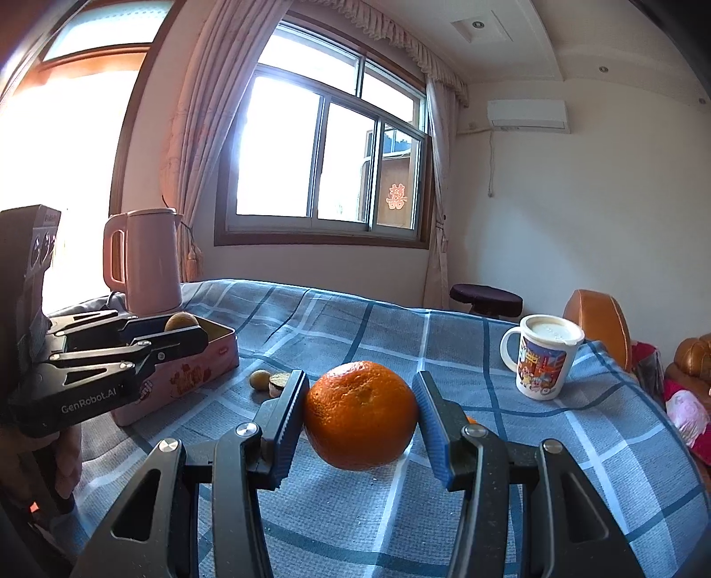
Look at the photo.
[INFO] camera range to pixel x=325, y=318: 0.47m
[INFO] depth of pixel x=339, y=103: 1.47m
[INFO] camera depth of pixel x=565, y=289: 1.80m
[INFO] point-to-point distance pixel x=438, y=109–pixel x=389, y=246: 1.35m
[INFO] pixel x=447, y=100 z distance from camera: 1.92m
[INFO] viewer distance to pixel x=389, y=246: 2.05m
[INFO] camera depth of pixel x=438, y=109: 1.85m
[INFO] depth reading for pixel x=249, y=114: 1.08m
